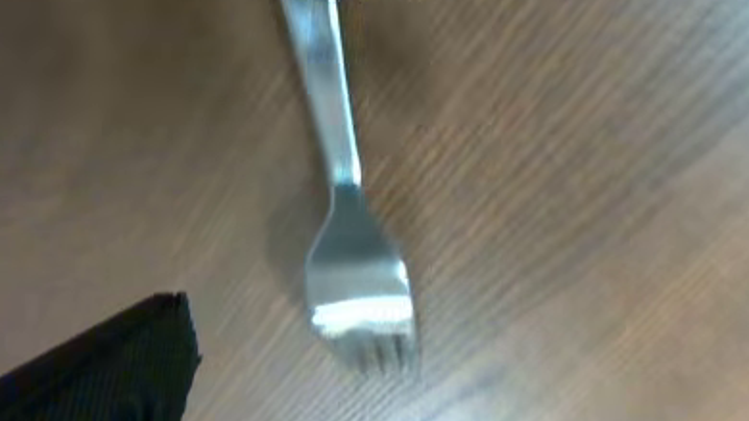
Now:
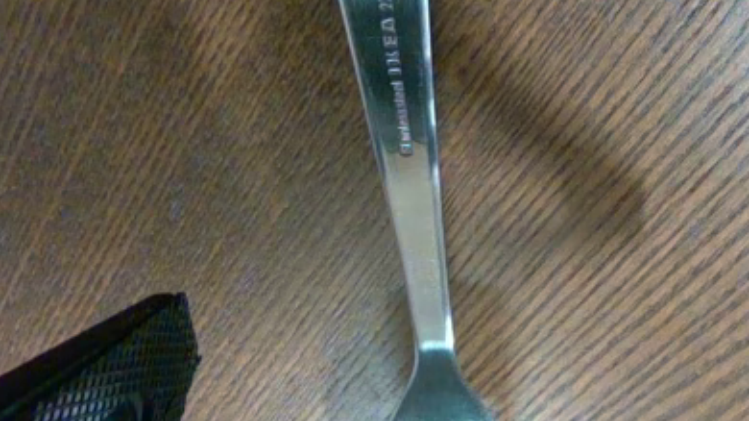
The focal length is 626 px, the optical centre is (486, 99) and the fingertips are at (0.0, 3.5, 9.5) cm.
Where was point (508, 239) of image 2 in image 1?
[402, 106]
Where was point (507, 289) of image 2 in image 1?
[405, 148]
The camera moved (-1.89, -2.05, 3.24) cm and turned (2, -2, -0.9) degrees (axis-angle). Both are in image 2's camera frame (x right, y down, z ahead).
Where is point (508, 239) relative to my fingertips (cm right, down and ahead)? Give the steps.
Same point in image 1: (402, 106)
Lens distortion: small
Without the rotation = (402, 106) rotated by (-2, 2, 0.9) degrees = (424, 127)
Shift in y = 127 - 239 = -112 px
Pixels from centre = 127 - 99 = 28 px
Depth = (focal length * move down - pixels from centre * move ahead) / shift = (626 * (-2.05) - 28 * 3.24) / (-112) = (-1283.3 - 90.72) / (-112) = -1374.02 / (-112) = 12.3 cm
Right of the camera = (x - centre x) * depth / focal length = (508 - 486) * 12.3 / 626 = 0.4 cm
Down from the camera = (y - centre y) * depth / focal length = (239 - 99) * 12.3 / 626 = 2.8 cm
Offset = (right, down, depth) - fingertips = (0.4, 2.8, 12.3) - (0.0, 3.5, 9.5) = (0.4, -0.7, 2.8) cm
Between the fingers? no
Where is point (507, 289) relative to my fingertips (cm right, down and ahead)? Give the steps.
Same point in image 1: (405, 148)
Lens distortion: small
Without the rotation = (405, 148) rotated by (-2, 2, 0.9) degrees = (426, 169)
Shift in y = 169 - 289 = -120 px
Pixels from centre = 169 - 99 = 70 px
Depth = (focal length * move down - pixels from centre * move ahead) / shift = (626 * (-2.05) - 70 * 3.24) / (-120) = (-1283.3 - 226.8) / (-120) = -1510.1 / (-120) = 12.6 cm
Right of the camera = (x - centre x) * depth / focal length = (507 - 486) * 12.6 / 626 = 0.4 cm
Down from the camera = (y - centre y) * depth / focal length = (289 - 99) * 12.6 / 626 = 3.8 cm
Offset = (right, down, depth) - fingertips = (0.4, 3.8, 12.6) - (0.0, 3.5, 9.5) = (0.4, 0.3, 3.1) cm
Between the fingers? no
